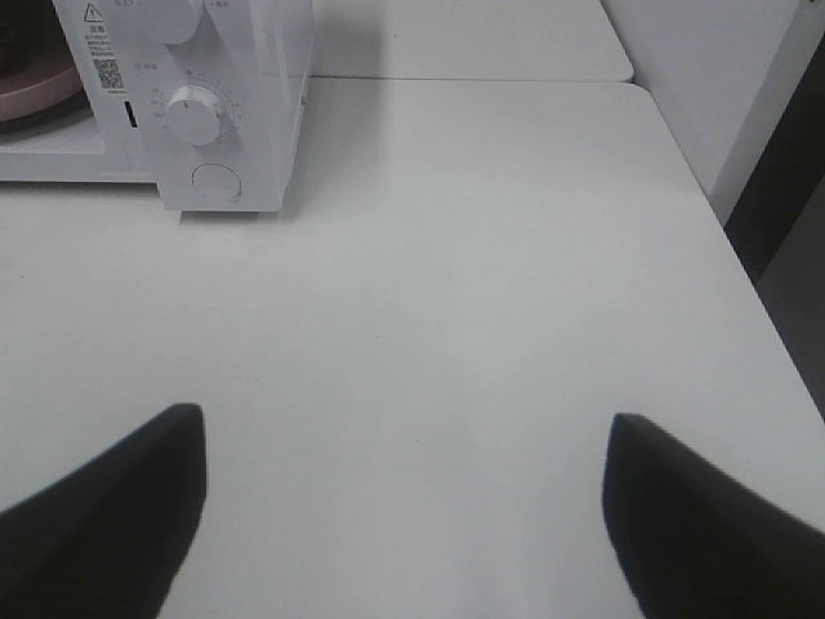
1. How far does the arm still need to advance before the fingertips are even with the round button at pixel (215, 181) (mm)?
391 mm
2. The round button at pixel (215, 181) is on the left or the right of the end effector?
left
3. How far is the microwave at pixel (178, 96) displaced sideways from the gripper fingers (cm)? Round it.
left by 15 cm
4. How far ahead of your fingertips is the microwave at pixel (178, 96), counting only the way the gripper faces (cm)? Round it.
35 cm
